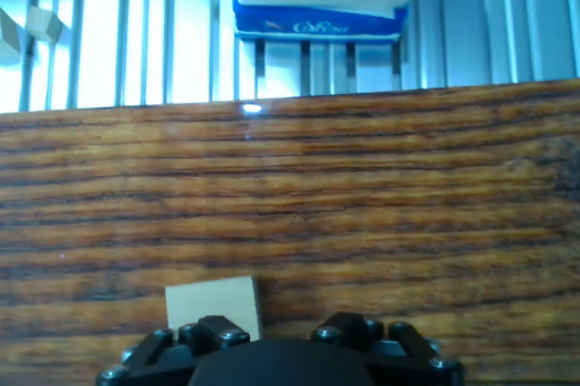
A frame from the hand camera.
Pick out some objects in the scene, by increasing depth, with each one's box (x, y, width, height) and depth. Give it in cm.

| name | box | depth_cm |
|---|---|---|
| beige wooden block | [166, 277, 95, 64] | 34.6 |
| beige wooden block | [25, 7, 38, 36] | 42.2 |

